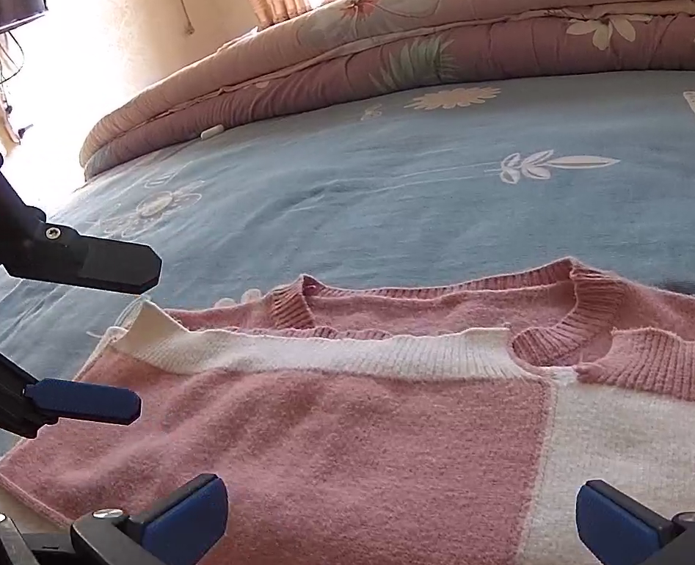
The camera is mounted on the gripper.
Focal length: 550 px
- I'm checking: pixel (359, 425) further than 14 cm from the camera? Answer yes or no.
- Yes.
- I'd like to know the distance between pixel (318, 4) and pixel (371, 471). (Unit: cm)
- Measured in 3D, the distance from pixel (318, 4) to pixel (371, 471) is 275.2 cm.
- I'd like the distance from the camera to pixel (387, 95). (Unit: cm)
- From the viewpoint of this photo, pixel (387, 95) is 97.6 cm away.
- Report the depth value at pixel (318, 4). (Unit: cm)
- The camera is separated from pixel (318, 4) by 251.3 cm.
